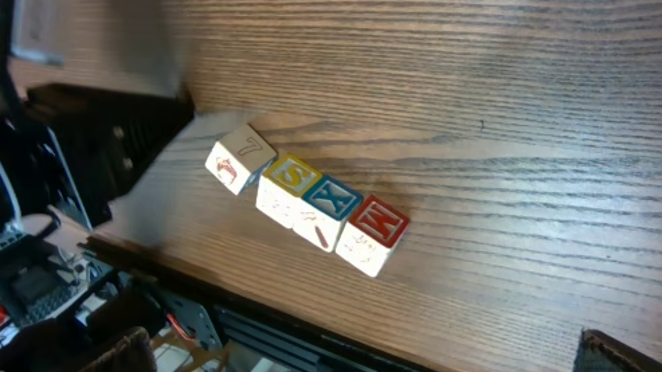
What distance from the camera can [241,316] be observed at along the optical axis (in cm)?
42.5

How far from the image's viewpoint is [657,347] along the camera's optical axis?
0.213 metres

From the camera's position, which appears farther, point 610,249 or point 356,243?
point 356,243

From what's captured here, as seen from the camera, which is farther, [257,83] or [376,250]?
[257,83]

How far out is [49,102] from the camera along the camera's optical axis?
0.249m

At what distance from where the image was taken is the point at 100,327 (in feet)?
1.449

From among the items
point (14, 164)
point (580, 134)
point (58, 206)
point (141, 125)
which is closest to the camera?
point (580, 134)

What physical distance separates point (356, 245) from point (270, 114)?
0.328ft

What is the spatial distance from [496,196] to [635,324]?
0.099 metres

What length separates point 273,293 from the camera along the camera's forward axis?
0.405 metres

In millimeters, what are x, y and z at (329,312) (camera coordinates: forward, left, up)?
(369, 1, -107)

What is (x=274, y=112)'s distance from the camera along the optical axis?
0.919 ft

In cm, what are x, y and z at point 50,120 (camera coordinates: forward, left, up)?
(23.0, 14.2, 3.3)

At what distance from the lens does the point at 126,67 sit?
0.344 metres

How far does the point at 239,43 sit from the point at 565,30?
179 millimetres

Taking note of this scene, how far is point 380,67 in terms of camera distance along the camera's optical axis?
0.725 ft

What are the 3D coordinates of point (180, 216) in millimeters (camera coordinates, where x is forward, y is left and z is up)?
(426, 142, -30)

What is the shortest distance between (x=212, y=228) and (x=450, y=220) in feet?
0.776

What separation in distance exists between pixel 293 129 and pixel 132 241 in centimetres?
33.7

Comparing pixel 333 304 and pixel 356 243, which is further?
pixel 333 304

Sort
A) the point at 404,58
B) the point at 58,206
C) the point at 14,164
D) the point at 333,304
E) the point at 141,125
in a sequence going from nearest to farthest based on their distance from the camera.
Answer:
the point at 404,58 < the point at 14,164 < the point at 58,206 < the point at 141,125 < the point at 333,304

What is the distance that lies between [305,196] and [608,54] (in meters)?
0.171

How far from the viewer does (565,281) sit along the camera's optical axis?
0.738 feet
